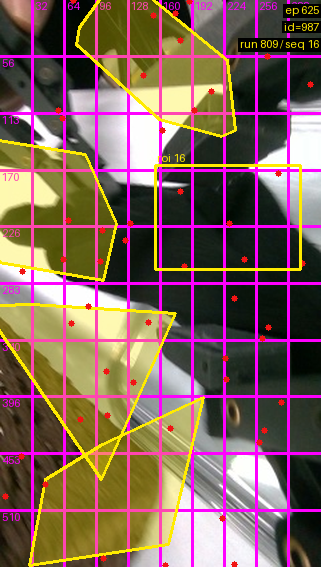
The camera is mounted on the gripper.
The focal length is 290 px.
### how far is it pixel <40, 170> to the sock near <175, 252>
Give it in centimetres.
approx. 9.2 centimetres

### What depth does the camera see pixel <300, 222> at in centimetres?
approx. 13.7 centimetres

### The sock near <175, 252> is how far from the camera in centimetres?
approx. 13.1 centimetres

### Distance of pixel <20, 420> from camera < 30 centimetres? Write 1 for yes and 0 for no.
1

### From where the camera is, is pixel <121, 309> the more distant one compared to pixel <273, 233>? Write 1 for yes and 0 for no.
1

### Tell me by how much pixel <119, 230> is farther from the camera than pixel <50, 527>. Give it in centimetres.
approx. 5.0 centimetres

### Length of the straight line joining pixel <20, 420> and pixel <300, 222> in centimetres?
approx. 15.8 centimetres

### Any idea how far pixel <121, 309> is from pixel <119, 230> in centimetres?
approx. 6.3 centimetres

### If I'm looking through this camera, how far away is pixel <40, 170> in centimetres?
approx. 15.9 centimetres

